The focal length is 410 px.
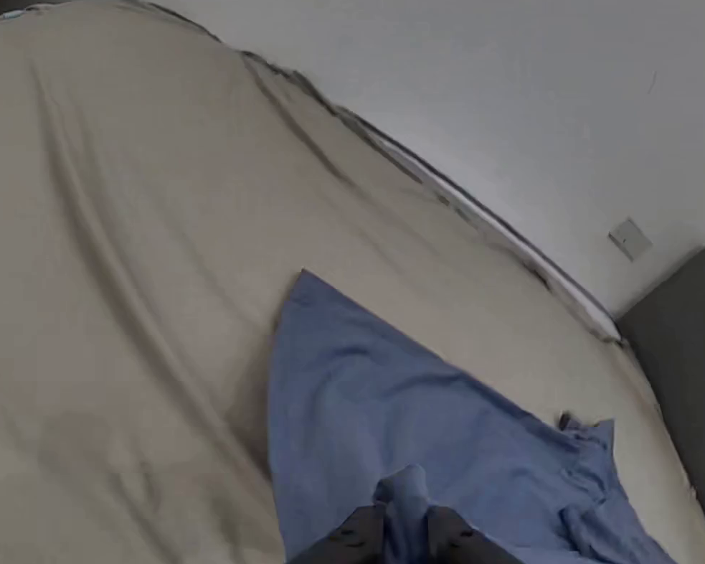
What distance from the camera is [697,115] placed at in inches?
34.46

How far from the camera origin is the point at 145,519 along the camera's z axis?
0.221 meters

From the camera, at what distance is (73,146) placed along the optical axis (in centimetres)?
41.4

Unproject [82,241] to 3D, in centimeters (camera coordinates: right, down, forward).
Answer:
(-25.9, -4.6, 34.0)

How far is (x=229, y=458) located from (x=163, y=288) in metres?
0.172

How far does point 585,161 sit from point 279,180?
939 millimetres

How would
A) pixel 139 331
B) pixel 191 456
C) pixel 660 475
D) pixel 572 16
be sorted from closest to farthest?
pixel 191 456, pixel 139 331, pixel 660 475, pixel 572 16

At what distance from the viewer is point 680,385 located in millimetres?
965

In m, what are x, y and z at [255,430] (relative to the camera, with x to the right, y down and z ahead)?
(-0.083, 0.120, 0.317)

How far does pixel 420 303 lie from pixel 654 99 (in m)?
0.997

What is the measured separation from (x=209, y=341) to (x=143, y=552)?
190mm

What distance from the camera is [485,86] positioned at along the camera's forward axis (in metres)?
0.994

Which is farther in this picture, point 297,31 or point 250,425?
point 297,31

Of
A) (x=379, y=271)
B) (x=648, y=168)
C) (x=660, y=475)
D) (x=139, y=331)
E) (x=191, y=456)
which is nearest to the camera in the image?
(x=191, y=456)

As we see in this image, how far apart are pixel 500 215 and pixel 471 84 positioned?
1.392ft

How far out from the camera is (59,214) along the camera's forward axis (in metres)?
0.343

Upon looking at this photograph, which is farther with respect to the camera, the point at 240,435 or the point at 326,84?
the point at 326,84

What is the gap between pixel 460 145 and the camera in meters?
1.107

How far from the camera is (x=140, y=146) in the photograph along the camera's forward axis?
48.6 centimetres

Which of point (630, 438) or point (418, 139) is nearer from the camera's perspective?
point (630, 438)

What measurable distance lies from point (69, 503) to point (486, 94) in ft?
3.842

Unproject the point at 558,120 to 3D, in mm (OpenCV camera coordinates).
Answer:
(564, -477, 1009)

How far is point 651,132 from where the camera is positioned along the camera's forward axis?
953 mm
